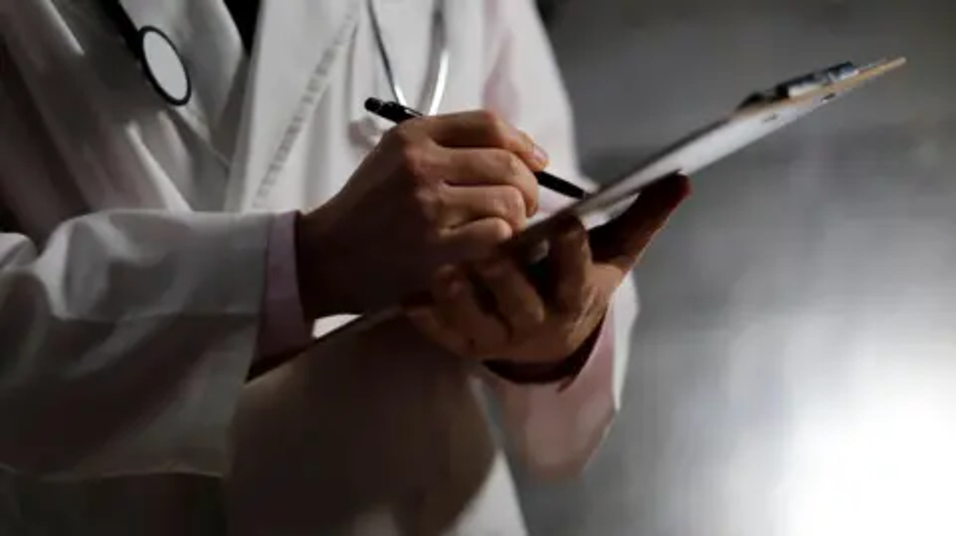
I'd like the distance from the camera to the stethoscope chest piece seen at (164, 66). Answer: 97.8 cm
Looking at this picture, how long is the stethoscope chest piece seen at (164, 66)? Answer: 4.0 cm
real length of the clipboard seen at (668, 166)? Answer: 30.1 cm
Depth to the pen seen at (411, 114), please. Answer: 99.8 cm
